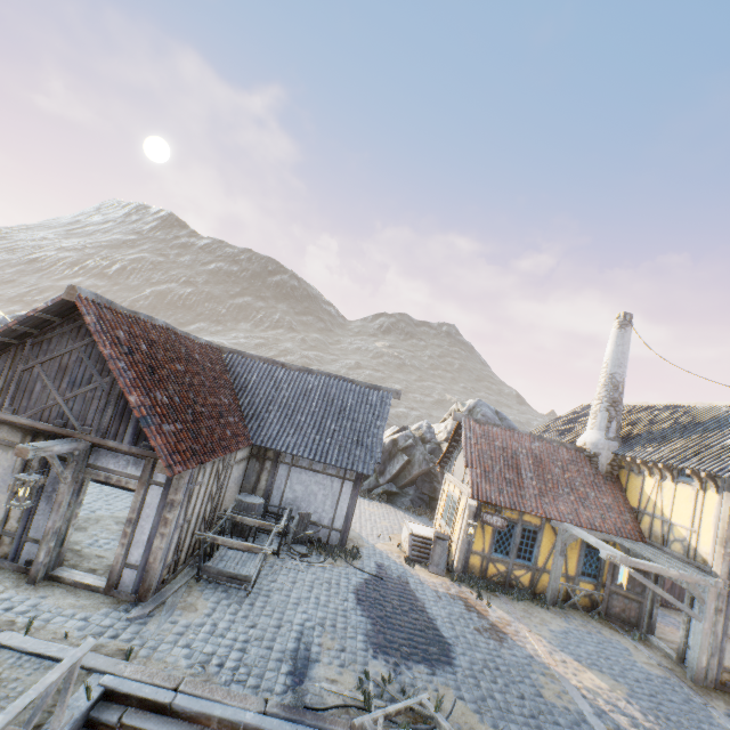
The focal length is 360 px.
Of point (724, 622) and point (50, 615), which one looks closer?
point (50, 615)

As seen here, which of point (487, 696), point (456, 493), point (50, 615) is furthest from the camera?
point (456, 493)

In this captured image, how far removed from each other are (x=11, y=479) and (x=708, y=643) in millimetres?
18375

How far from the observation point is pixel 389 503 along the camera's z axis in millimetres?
21391

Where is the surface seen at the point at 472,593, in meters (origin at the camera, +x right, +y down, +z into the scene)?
(3.59, 7.63, 12.17)

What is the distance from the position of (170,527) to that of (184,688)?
2.93 metres

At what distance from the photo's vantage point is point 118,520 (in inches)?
432

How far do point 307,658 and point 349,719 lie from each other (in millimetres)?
1474

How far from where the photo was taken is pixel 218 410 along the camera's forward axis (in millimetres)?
11125

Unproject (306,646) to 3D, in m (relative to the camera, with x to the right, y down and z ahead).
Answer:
(-1.24, 5.93, 7.70)

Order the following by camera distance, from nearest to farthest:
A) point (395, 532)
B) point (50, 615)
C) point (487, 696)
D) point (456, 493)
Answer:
1. point (50, 615)
2. point (487, 696)
3. point (456, 493)
4. point (395, 532)

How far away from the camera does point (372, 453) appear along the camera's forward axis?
12977 mm

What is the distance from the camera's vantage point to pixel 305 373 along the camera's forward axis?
15.1 meters

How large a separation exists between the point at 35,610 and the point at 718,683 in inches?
667

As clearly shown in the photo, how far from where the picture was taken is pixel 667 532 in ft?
40.9

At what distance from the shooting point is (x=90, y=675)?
577cm

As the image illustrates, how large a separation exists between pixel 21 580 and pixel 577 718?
39.0 feet

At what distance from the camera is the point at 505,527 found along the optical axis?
1289cm

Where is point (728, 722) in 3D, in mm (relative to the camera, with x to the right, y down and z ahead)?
(8810, 8672, 8852)

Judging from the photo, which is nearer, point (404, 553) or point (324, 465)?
point (324, 465)

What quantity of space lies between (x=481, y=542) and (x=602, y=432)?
23.8 ft

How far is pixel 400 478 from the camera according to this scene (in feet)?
73.2

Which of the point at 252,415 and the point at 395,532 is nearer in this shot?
the point at 252,415
